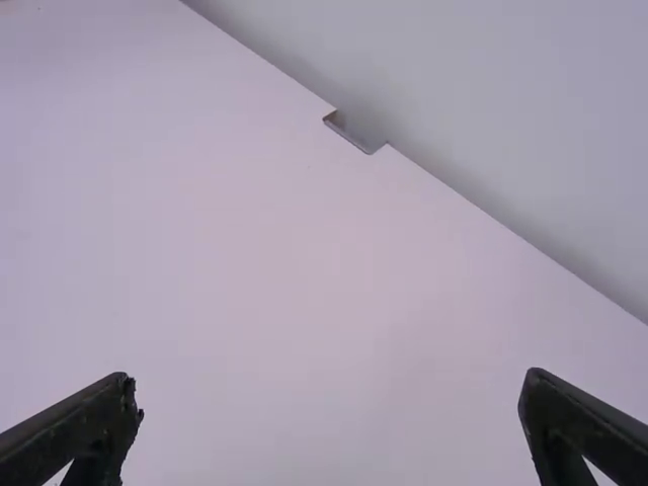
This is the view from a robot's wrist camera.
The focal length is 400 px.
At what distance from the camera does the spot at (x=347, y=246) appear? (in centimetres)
I'd say 31.7cm.
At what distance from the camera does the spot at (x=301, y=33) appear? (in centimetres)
I'd say 42.3cm.
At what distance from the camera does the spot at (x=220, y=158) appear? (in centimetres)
I'd say 34.4cm.
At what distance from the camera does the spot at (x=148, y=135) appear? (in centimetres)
I'd say 34.2cm.
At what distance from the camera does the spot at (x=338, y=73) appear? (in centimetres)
I'd say 41.9cm.
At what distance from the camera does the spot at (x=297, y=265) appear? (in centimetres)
I'd say 29.7cm.
